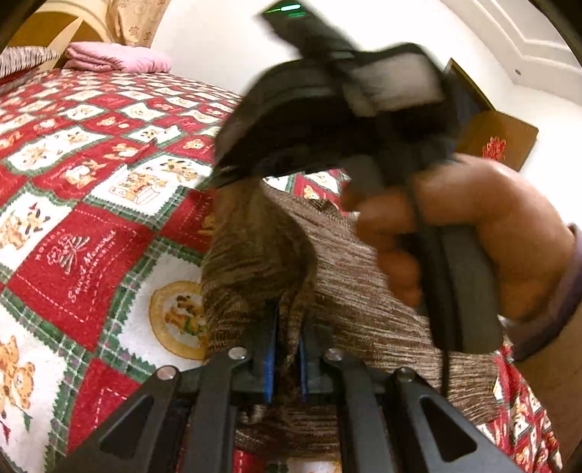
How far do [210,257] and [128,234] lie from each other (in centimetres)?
6.4

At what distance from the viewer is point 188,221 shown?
0.562 ft

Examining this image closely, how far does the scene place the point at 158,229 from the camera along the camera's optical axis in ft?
0.489

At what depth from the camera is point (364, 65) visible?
0.222ft

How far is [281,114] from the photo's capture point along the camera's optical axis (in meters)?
0.082

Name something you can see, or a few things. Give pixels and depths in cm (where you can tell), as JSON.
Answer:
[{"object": "pink pillow", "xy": [119, 60]}, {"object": "brown knitted garment", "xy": [354, 280], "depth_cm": 18.1}, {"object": "striped cushion", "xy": [16, 60]}, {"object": "brown box", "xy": [498, 140]}]

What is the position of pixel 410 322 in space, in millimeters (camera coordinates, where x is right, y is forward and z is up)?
(102, 170, -71)

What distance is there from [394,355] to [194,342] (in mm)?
136

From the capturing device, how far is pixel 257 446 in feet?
0.241

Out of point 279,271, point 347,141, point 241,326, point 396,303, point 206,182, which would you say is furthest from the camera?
point 206,182

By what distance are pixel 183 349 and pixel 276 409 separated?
0.174 ft

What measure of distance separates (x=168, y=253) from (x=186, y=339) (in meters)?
0.060

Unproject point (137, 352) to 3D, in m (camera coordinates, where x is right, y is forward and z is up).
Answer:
(-0.071, 0.081, -0.052)

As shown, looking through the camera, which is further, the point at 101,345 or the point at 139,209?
the point at 139,209

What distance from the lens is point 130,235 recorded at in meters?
0.131

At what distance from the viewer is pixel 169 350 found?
91 millimetres

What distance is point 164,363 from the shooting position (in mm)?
85

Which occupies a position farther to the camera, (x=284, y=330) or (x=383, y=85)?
(x=284, y=330)
